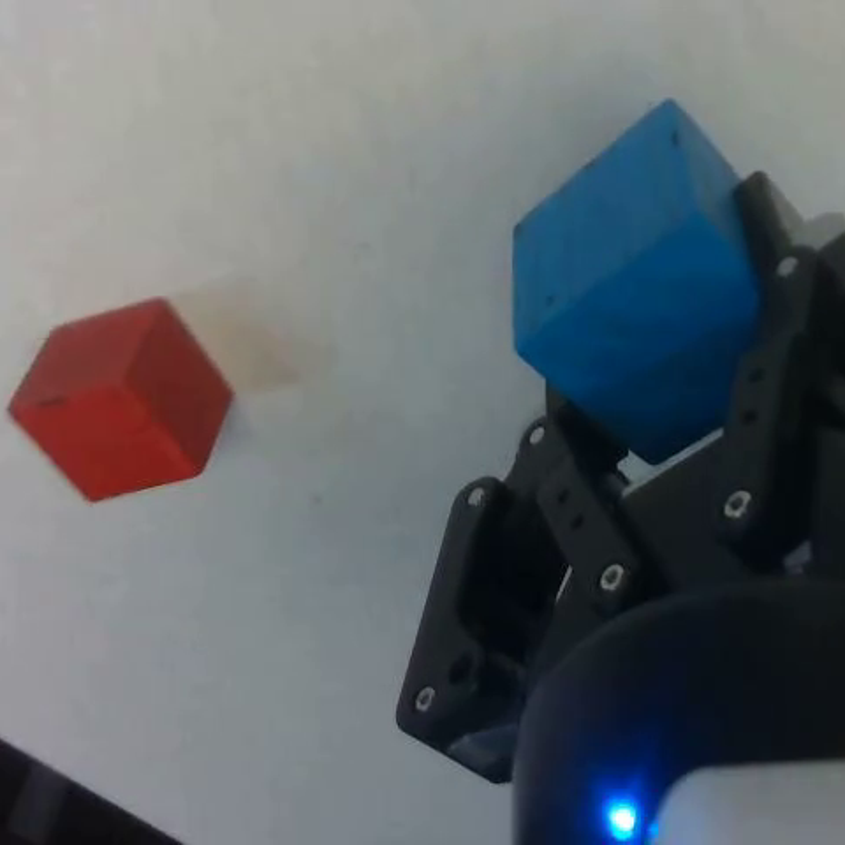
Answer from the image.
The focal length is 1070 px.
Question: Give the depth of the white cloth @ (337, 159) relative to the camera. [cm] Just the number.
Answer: 36.2

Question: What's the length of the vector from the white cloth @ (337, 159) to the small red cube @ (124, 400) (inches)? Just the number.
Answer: 4.4

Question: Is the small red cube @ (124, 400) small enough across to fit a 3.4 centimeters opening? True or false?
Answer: False

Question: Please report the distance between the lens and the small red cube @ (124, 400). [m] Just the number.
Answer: 0.371

